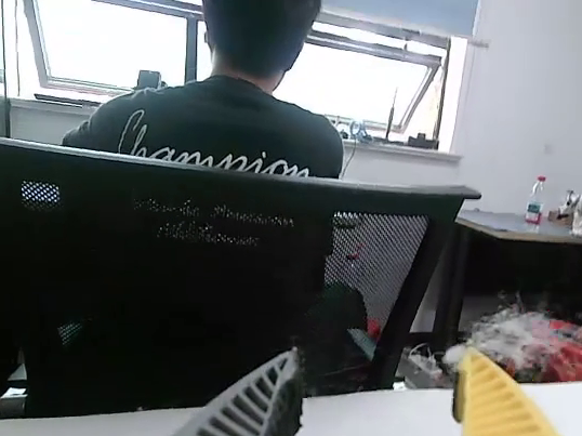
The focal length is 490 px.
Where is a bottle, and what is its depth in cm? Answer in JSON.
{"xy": [534, 205], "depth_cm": 190.3}
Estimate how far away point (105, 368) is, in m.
0.53
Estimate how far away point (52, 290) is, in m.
0.48
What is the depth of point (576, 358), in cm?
148.7
